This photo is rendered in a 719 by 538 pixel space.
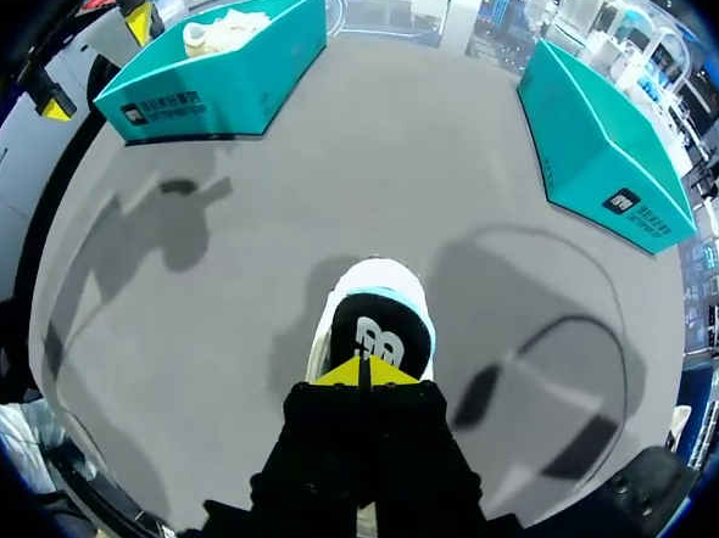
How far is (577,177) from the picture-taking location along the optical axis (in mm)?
219

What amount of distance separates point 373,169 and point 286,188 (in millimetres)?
103

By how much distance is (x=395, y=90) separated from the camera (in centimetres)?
33.5

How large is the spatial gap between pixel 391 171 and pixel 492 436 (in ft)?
1.055

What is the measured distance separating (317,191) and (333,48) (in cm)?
37.4

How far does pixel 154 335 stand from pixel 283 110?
35.4cm

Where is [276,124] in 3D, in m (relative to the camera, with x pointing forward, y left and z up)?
(0.312, 0.119, 0.204)

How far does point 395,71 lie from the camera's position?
353 millimetres

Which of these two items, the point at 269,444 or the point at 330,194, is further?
the point at 330,194

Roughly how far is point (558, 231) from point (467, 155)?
16.5 cm

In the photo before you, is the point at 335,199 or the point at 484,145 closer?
the point at 335,199

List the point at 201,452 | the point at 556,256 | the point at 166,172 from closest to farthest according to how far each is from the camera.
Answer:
the point at 201,452 < the point at 556,256 < the point at 166,172

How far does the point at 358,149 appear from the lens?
29.7 cm

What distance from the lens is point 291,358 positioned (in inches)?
9.00

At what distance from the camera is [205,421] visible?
0.204 metres

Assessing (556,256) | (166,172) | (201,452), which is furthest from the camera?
(166,172)

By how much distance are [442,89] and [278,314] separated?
0.421 meters

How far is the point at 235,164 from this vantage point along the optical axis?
292 mm

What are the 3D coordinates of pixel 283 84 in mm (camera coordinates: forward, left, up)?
(299, 114, 272)

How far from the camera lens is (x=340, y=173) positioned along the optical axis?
286 millimetres

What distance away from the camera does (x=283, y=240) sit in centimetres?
26.3

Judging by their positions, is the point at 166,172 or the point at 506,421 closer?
the point at 506,421

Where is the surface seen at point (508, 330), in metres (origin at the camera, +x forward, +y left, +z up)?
(0.236, -0.158, -0.066)
